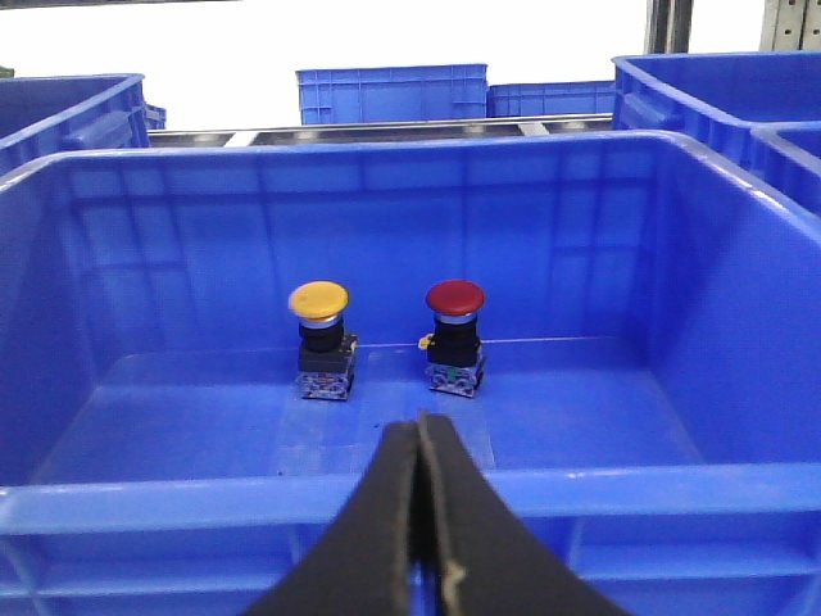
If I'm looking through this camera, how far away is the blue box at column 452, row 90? Approximately 118 cm.
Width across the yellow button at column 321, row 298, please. Approximately 4 cm.
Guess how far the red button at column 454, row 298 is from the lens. Approximately 40 cm.
